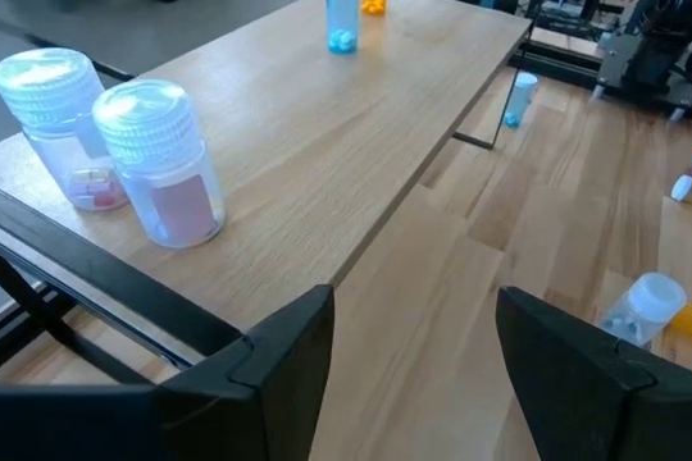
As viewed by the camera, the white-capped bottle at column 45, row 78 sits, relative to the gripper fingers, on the left.
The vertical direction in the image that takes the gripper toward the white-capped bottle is up.
